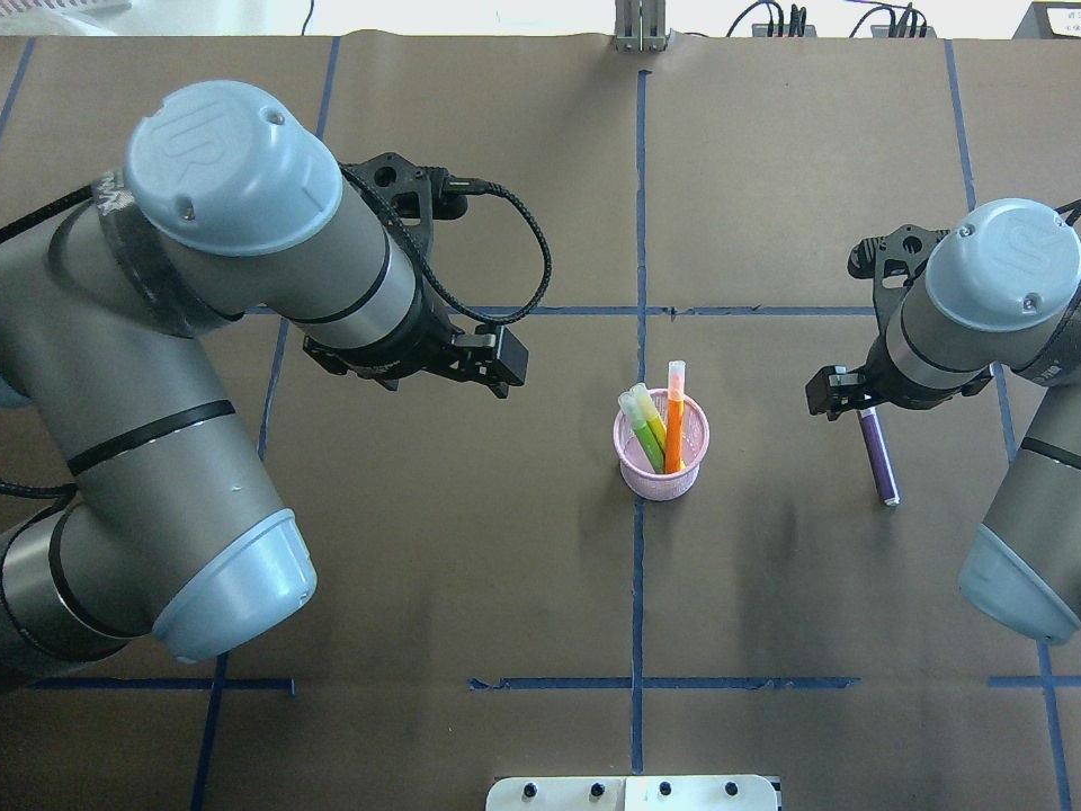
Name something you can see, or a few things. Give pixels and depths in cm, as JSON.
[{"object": "aluminium frame post", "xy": [640, 25], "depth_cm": 99.2}]
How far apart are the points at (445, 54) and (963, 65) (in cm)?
67.5
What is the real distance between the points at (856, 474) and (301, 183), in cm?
63.2
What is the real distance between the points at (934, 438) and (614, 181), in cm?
48.1
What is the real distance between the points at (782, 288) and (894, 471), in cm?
24.2
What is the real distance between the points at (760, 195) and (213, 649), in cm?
76.6
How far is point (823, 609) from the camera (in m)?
0.786
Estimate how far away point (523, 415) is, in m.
0.852
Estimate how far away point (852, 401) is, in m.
0.691
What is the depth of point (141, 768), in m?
0.721
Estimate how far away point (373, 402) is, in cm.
85.6
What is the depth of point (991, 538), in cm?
48.3
